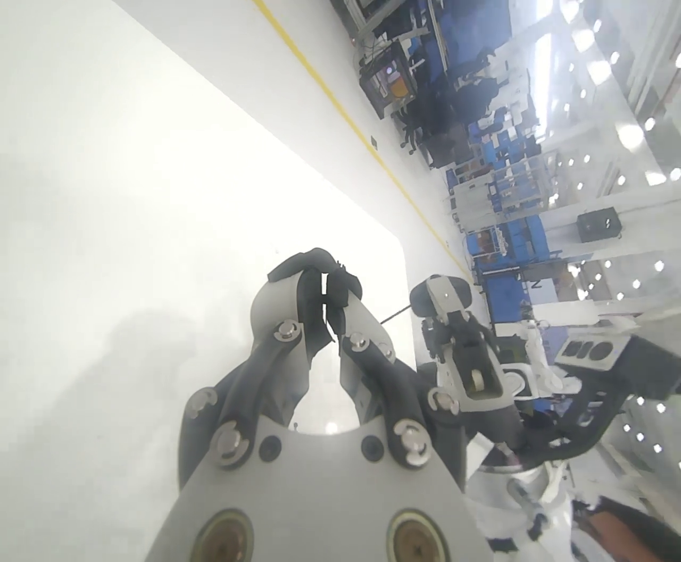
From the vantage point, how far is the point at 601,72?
4465 mm

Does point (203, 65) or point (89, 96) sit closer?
point (89, 96)

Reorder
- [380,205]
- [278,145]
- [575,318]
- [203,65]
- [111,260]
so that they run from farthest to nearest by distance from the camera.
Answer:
[575,318], [380,205], [203,65], [278,145], [111,260]

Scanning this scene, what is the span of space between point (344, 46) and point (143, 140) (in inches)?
117.81

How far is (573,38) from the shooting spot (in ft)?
14.74

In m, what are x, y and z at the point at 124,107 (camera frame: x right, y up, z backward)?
(-0.183, 0.155, -0.214)

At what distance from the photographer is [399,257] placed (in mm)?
660

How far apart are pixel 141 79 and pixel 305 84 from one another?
183.5 cm

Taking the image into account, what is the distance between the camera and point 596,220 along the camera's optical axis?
5.04 metres

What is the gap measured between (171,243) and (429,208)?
13.114 ft

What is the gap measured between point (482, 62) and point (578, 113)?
4028 millimetres

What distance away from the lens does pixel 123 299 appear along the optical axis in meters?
0.19

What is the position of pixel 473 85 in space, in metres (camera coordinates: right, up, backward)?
(1.800, 2.390, -2.928)

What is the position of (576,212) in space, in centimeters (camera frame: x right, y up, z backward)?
(550.5, 147.1, -524.2)

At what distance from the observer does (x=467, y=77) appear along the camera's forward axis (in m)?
3.06

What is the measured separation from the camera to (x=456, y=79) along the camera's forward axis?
3018mm

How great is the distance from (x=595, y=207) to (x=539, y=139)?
1910 mm

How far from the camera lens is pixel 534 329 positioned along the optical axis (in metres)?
1.60

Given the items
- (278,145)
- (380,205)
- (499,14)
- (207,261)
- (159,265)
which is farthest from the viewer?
(499,14)

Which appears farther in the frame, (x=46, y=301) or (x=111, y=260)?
(x=111, y=260)

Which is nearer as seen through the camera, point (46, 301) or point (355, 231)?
point (46, 301)

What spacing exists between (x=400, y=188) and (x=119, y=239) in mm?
3011

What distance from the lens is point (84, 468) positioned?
155 mm
